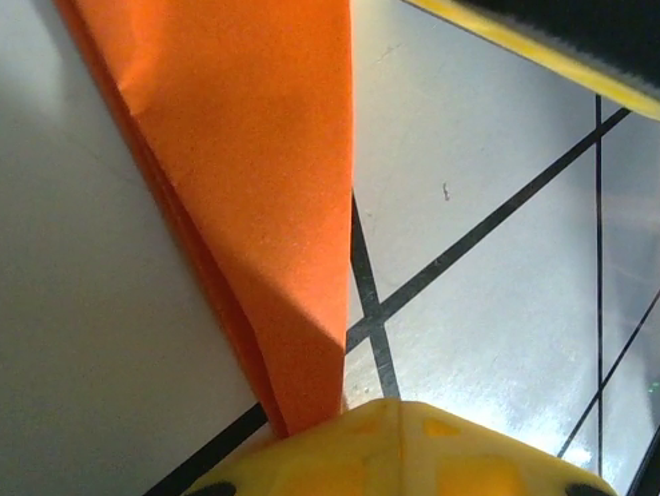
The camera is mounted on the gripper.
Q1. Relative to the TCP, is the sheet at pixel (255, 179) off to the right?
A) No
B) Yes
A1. A

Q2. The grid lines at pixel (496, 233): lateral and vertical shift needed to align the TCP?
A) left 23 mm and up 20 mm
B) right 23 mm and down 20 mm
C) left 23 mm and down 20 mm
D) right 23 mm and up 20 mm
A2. D

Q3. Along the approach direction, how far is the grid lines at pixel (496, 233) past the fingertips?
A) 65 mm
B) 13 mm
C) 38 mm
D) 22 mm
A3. C

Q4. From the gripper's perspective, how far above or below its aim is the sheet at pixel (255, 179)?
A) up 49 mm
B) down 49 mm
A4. A

